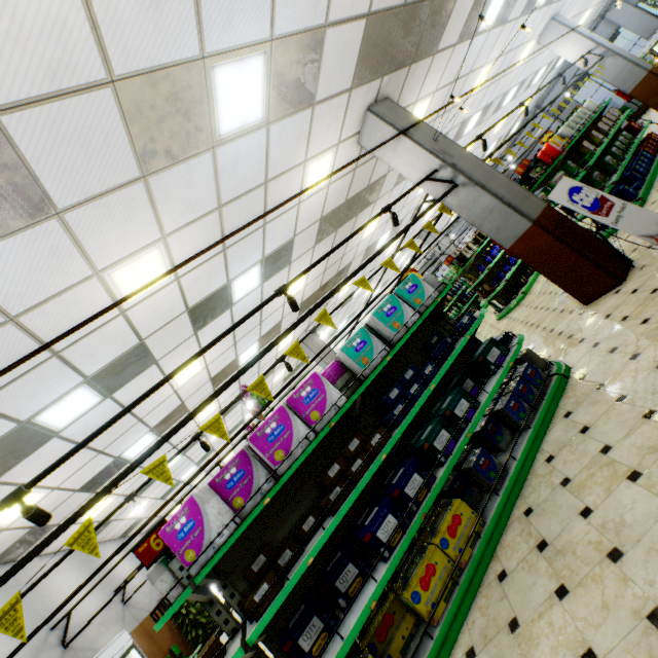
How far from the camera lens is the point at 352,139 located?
242 inches

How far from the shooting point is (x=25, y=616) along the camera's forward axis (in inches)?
243

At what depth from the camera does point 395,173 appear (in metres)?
9.13

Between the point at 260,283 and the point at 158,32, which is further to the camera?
the point at 260,283

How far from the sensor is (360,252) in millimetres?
11805

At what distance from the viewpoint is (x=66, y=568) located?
8.38 metres

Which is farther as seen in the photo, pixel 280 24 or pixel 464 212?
pixel 464 212

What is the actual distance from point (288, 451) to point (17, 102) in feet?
11.2

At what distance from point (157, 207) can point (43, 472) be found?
9.28 ft

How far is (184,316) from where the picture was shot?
576cm

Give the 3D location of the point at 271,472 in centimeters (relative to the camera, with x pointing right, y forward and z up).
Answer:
(-58, 336, -146)

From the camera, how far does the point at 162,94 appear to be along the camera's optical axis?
302cm

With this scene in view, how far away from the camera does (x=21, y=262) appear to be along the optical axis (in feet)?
10.00

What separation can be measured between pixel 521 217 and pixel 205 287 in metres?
5.33

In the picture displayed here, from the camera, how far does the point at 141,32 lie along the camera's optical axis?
2.59 metres

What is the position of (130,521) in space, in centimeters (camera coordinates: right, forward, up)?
(-733, 1212, -710)

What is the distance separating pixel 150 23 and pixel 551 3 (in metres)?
12.9

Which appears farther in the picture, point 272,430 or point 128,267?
point 128,267

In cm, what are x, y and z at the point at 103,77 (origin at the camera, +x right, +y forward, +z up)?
(-178, 259, 198)

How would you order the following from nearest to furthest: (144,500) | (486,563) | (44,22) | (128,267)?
1. (44,22)
2. (486,563)
3. (128,267)
4. (144,500)

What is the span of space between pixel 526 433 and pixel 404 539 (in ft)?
6.34

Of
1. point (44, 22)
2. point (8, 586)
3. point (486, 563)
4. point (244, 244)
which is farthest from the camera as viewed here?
point (8, 586)

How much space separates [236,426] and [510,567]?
14183mm
